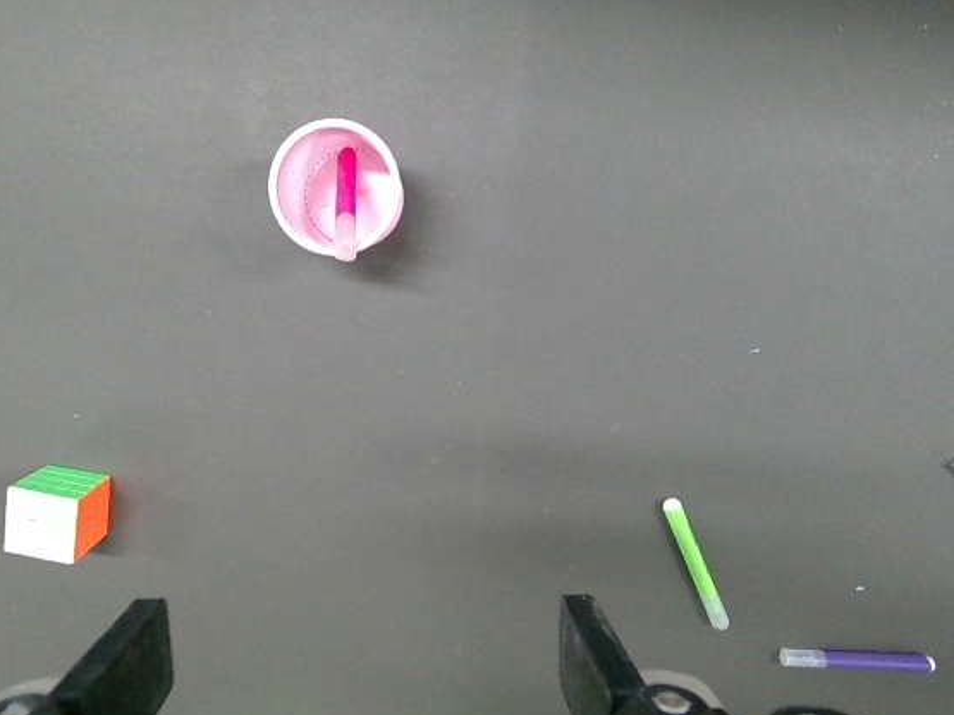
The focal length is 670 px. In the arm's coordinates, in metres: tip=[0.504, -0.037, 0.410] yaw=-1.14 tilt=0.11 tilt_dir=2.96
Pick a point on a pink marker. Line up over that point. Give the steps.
Pink marker: at (348, 158)
Going straight down, the gripper lands at: (427, 377)
Gap right in the image ≈ -0.057 m
Gap up in the image ≈ 0.176 m
Image right, in the arm's axes = (cos(yaw), sin(yaw)) = (cos(-1.14), sin(-1.14)) = (0.418, -0.909)
Image up, in the arm's axes = (-sin(yaw), cos(yaw)) = (0.909, 0.418)
Move = gap right × image right + gap up × image up = -0.057 × (0.418, -0.909) + 0.176 × (0.909, 0.418) = (0.136, 0.125) m
New position = tip + move = (0.504, -0.037) + (0.136, 0.125) = (0.640, 0.088) m
Length of the move = √(0.136² + 0.125²) = 0.185 m
Already lined up (within 0.02 m)? 0.185 ≥ 0.02, so no
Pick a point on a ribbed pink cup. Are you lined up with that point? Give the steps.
Ribbed pink cup: at (303, 171)
Going straight down, the gripper lands at: (427, 377)
Gap right in the image ≈ -0.091 m
Gap up in the image ≈ 0.167 m
Image right, in the arm's axes = (cos(yaw), sin(yaw)) = (cos(-1.14), sin(-1.14)) = (0.418, -0.909)
Image up, in the arm's axes = (-sin(yaw), cos(yaw)) = (0.909, 0.418)
Move = gap right × image right + gap up × image up = -0.091 × (0.418, -0.909) + 0.167 × (0.909, 0.418) = (0.114, 0.153) m
New position = tip + move = (0.504, -0.037) + (0.114, 0.153) = (0.618, 0.116) m
Length of the move = √(0.114² + 0.153²) = 0.191 m
Lined up (within 0.02 m)? 0.191 ≥ 0.02, so no
